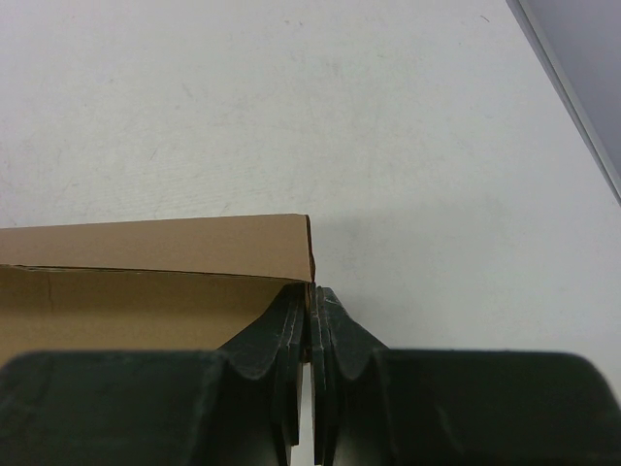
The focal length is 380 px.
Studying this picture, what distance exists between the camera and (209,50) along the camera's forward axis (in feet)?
1.424

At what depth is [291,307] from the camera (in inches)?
4.61

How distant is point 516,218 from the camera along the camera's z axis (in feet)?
1.183

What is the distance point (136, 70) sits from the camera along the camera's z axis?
42.3 cm

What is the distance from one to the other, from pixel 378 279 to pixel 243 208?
0.141m

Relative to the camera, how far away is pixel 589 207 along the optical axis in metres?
0.366

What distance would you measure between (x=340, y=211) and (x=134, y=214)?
194mm

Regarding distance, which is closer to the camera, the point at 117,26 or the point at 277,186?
the point at 277,186

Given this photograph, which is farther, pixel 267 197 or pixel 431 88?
pixel 431 88

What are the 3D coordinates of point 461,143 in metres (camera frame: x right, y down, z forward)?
(0.157, -0.091, 0.391)

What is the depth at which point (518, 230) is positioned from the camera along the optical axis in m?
0.356

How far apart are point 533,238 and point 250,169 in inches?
10.87

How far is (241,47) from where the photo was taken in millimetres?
436

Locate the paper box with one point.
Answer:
(155, 248)

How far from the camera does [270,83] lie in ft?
1.370

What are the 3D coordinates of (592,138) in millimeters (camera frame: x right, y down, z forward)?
(308, -101, 410)

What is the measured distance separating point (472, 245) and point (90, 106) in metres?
0.414

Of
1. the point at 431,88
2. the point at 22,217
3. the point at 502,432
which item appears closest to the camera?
the point at 502,432
